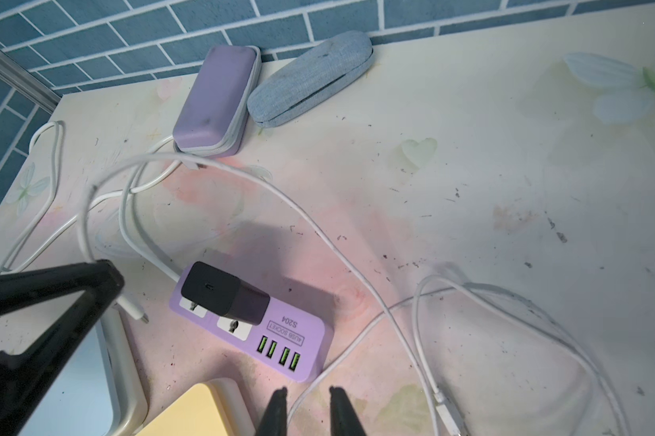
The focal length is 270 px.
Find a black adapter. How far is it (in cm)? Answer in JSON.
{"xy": [222, 295], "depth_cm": 19.4}
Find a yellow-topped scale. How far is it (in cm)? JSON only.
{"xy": [181, 432], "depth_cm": 21.5}
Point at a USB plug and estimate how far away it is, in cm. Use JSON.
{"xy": [453, 429], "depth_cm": 18.5}
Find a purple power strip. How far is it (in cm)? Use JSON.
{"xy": [288, 341], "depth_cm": 21.9}
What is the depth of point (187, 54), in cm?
42.5
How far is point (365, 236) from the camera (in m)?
0.261
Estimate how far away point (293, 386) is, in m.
0.235
